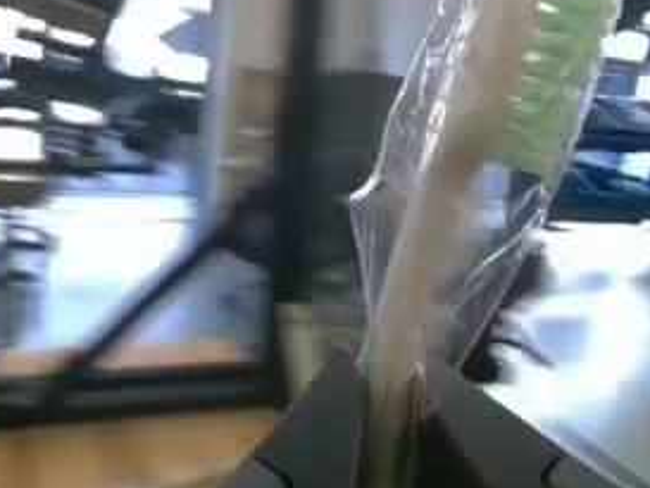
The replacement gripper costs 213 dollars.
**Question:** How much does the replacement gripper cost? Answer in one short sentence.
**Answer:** The replacement gripper costs 213 dollars.

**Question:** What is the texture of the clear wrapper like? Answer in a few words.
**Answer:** Shiny and crinkled

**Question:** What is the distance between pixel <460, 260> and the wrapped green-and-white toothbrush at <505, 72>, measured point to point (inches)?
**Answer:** about 0.9 inches

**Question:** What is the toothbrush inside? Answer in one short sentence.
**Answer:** The toothbrush is inside a clear plastic wrapper.

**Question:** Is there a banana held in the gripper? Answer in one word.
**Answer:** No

